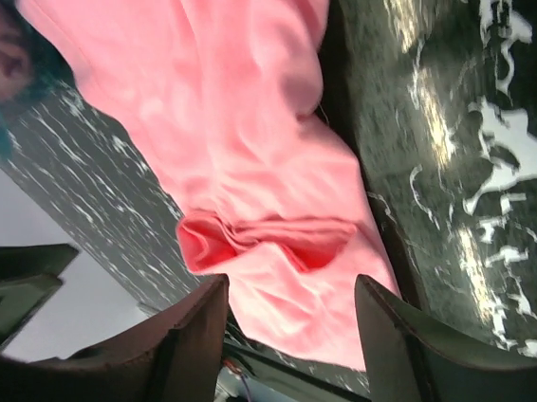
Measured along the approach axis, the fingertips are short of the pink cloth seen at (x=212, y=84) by 4 in.
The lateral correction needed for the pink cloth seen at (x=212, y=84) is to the left.
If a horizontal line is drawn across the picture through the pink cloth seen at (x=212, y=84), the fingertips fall below it.
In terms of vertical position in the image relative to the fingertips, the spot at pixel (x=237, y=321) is further down.
